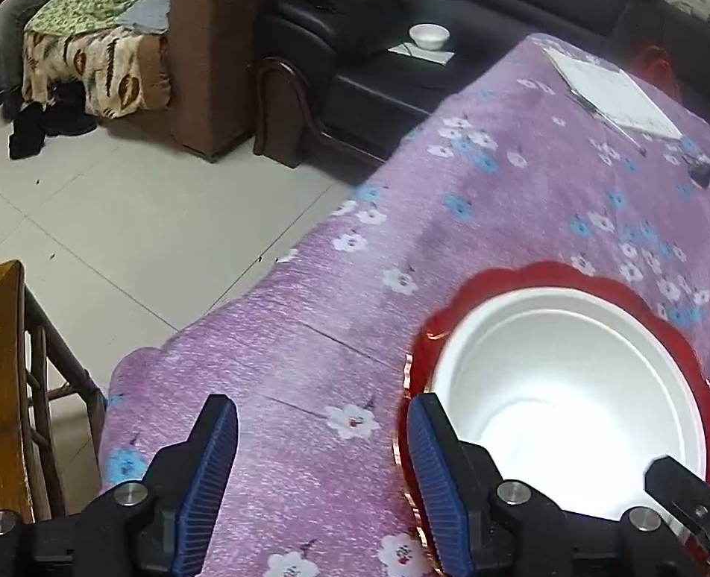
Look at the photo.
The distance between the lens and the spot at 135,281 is 114 cm.
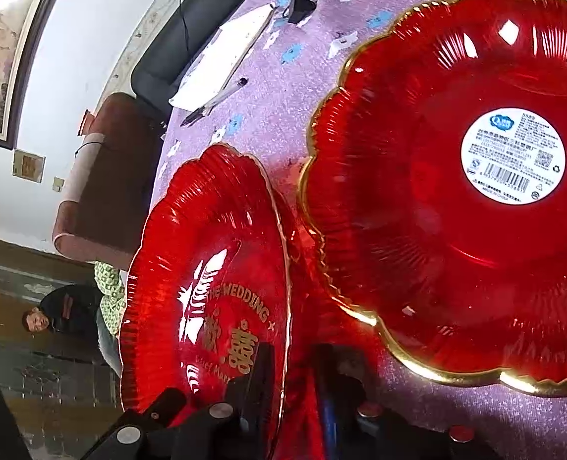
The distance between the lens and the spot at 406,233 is 11 cm.
